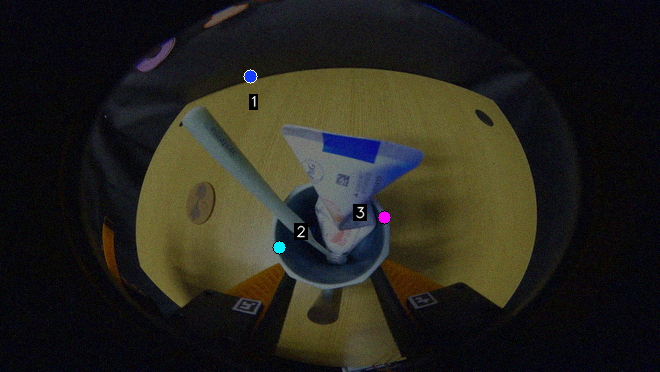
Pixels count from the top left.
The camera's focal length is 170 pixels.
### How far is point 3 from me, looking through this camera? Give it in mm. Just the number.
101

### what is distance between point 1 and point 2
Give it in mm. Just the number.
507

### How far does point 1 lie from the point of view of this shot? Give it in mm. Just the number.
322

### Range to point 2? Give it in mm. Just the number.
102

